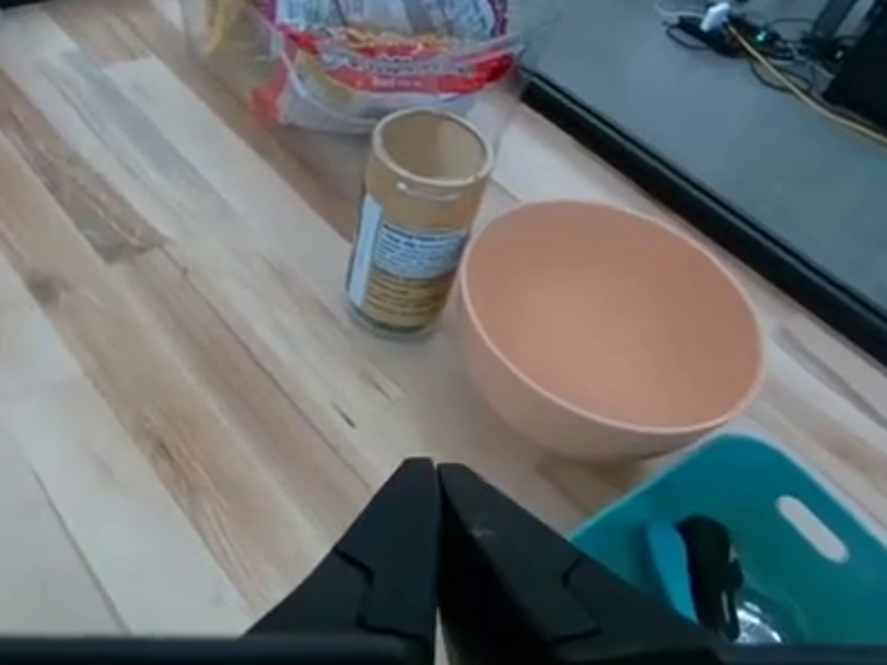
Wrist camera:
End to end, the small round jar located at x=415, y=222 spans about 112 millimeters.
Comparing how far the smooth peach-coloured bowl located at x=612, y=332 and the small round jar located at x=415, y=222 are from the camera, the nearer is the small round jar.
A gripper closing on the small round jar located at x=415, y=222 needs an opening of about 53 millimeters.
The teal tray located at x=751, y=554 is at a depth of 344 millimeters.
